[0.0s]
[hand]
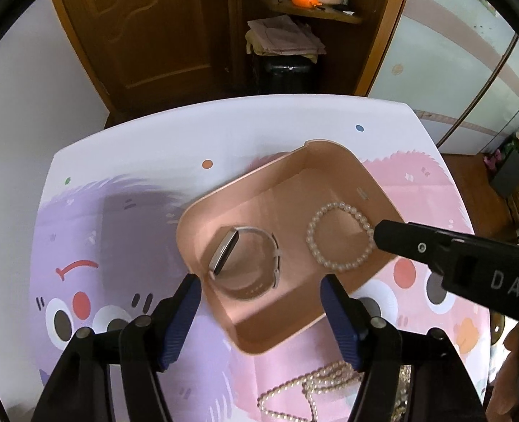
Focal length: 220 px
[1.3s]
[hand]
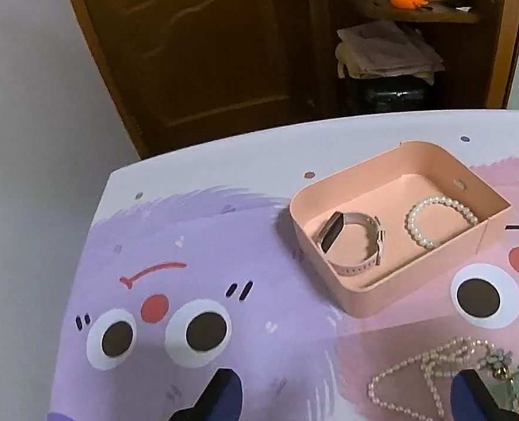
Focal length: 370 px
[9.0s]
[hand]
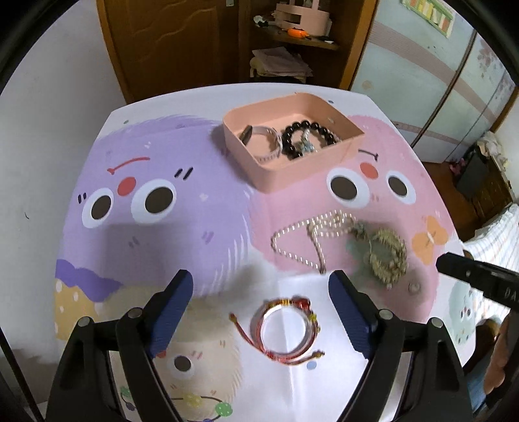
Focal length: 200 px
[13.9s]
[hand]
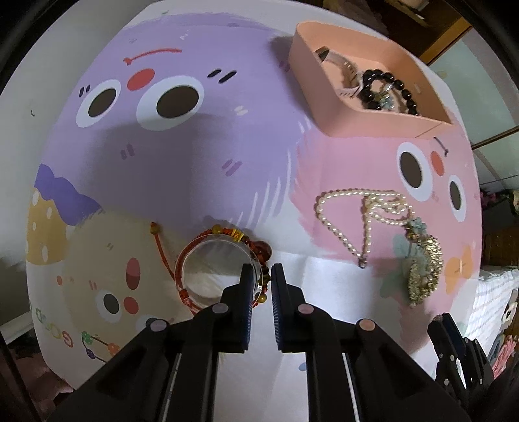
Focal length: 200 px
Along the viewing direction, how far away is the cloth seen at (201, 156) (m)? Estimated at 0.143 metres.
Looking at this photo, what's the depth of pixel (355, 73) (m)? 0.151 metres from the camera.
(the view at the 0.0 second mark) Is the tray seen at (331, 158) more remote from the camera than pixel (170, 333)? Yes
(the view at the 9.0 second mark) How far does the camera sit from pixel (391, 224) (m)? Around 0.232 metres.
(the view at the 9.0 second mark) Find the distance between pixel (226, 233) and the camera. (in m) Roughly 0.216 metres.
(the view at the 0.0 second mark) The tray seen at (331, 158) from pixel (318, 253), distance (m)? Best guess: 0.097 metres.
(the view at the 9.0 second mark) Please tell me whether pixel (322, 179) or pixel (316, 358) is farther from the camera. Pixel (322, 179), it's more distant.
